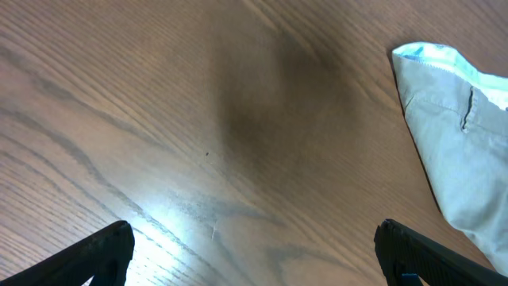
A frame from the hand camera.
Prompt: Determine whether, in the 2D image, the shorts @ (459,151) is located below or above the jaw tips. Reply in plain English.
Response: The shorts @ (459,151) appears above the jaw tips in the 2D image.

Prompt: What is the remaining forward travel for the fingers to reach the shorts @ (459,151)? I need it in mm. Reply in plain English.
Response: Still 217 mm.

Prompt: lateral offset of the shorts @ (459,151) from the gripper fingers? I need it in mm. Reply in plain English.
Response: Looks like 260 mm right.

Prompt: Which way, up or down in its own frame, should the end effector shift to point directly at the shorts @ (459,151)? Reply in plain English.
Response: Shift down.

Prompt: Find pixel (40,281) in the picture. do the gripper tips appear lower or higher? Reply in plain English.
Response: In the picture, the gripper tips appear higher than pixel (40,281).

